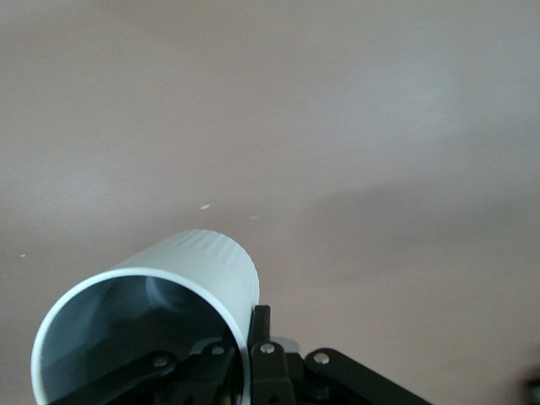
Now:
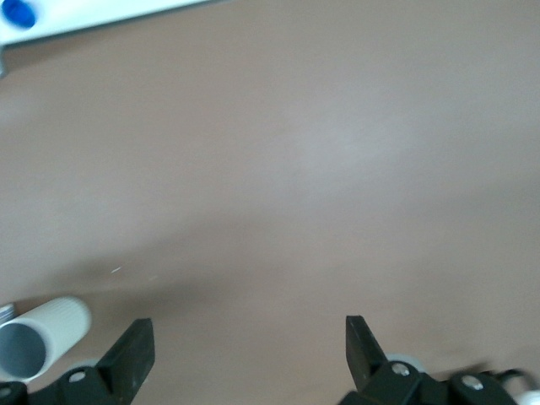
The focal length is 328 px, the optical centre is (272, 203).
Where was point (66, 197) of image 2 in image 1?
[142, 107]
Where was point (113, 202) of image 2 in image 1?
[205, 114]
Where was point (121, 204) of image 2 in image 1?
[216, 117]
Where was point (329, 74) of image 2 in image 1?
out of view
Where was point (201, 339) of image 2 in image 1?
[317, 300]
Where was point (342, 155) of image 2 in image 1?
[528, 45]
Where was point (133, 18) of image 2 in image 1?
out of view
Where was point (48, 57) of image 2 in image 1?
out of view
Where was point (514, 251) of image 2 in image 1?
out of view
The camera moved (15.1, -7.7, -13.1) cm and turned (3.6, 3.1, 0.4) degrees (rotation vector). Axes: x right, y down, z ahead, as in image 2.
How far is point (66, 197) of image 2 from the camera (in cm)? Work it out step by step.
Match in image 1: (142, 107)
Lens distortion: small
With the camera's turn undone = (142, 107) rotated by (-3.6, -3.1, -0.4) degrees = (123, 128)
Shift in y = 128 − 197 = -69 px
Pixels from centre = 128 − 203 = -75 px
Depth = (focal length × move down − pixels from centre × move ahead) / shift = (328 × (-7.7) − (-75) × (-13.1)) / (-69) = (-2525.6 − 982.5) / (-69) = -3508.1 / (-69) = 50.8 cm
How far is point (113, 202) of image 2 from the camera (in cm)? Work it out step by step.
Match in image 1: (205, 114)
Lens distortion: small
With the camera's turn undone = (205, 114) rotated by (-3.6, -3.1, -0.4) degrees = (187, 135)
Shift in x = 187 − 113 = 74 px
Pixels from centre = 187 − 272 = -85 px
Depth = (focal length × move right − pixels from centre × move ahead) / shift = (328 × 15.1 − (-85) × (-13.1)) / 74 = (4952.8 − 1113.5) / 74 = 3839.3 / 74 = 51.9 cm
